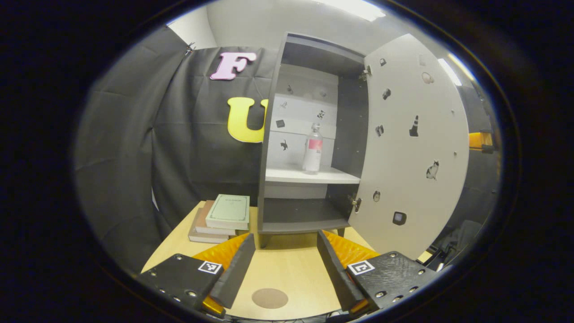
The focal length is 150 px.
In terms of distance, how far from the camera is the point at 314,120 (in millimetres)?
695

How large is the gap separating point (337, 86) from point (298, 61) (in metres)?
0.280

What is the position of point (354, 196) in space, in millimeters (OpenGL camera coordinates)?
(268, -142, -504)

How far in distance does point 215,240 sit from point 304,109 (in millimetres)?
799

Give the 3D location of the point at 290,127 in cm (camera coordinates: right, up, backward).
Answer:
(2.3, 20.4, -67.8)

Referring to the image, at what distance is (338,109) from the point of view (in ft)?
2.240

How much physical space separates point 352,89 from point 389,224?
0.648 metres

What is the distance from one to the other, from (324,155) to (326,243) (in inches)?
26.00

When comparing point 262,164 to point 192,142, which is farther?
point 192,142

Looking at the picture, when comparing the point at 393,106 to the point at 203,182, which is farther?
the point at 203,182

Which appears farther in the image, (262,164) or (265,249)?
(265,249)

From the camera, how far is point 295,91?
653 mm

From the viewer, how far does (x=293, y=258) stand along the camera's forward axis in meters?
0.437

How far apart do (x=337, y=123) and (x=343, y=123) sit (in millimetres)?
59

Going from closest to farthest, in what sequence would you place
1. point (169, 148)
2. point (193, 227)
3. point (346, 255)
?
point (346, 255) → point (193, 227) → point (169, 148)

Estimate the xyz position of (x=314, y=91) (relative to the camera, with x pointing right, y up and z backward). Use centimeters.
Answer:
(15.0, 44.3, -66.9)

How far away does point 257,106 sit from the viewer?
80.8cm

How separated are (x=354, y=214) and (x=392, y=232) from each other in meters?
0.199

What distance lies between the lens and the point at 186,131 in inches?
27.43

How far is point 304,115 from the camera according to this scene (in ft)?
2.238

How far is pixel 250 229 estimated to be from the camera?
59.6 centimetres

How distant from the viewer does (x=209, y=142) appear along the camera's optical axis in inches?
29.79

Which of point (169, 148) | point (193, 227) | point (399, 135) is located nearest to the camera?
point (399, 135)
